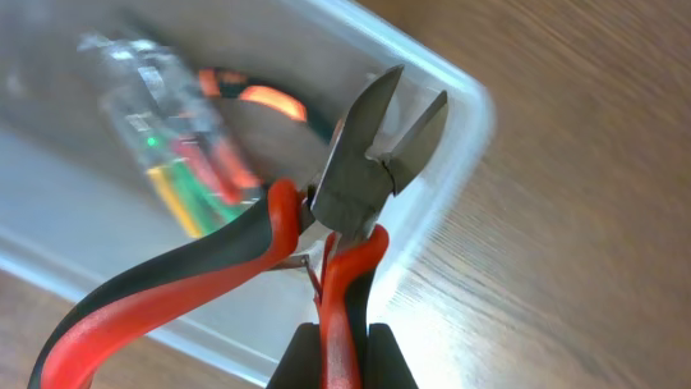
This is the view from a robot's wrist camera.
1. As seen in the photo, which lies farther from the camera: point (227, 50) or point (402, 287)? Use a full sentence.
Of point (227, 50) and point (402, 287), the more remote from the camera is point (402, 287).
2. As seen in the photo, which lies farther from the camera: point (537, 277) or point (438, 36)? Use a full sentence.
Of point (537, 277) and point (438, 36), the more remote from the camera is point (537, 277).
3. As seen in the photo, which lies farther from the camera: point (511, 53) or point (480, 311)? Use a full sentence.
Of point (511, 53) and point (480, 311), the more remote from the camera is point (480, 311).
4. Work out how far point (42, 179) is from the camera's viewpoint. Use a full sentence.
The depth at point (42, 179) is 29.3 centimetres.
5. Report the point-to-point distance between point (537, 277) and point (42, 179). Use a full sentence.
The direct distance between point (537, 277) and point (42, 179) works out to 36.7 centimetres.
